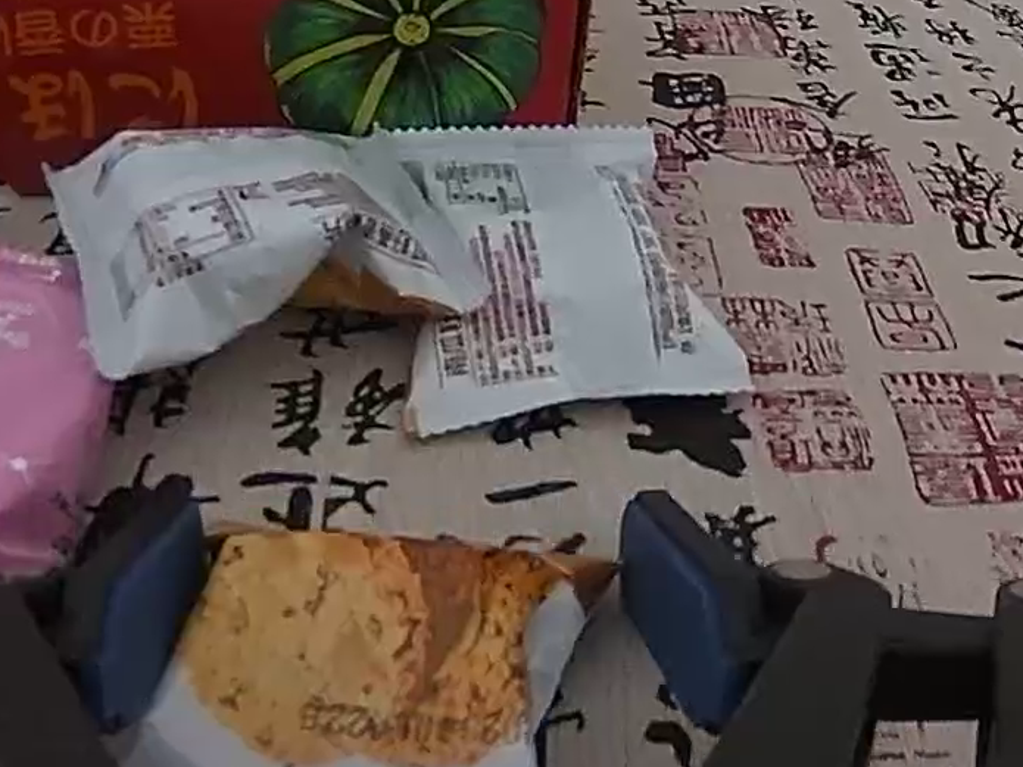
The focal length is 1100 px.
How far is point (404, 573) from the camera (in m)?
0.12
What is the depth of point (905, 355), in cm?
20.0
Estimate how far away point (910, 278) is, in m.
0.22
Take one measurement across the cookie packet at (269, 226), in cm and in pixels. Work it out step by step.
Actual size ≈ 6.4 cm
Endpoints: (78, 264), (422, 196)
Size in pixels = √((422 - 78)² + (264 - 196)²) = 351 px
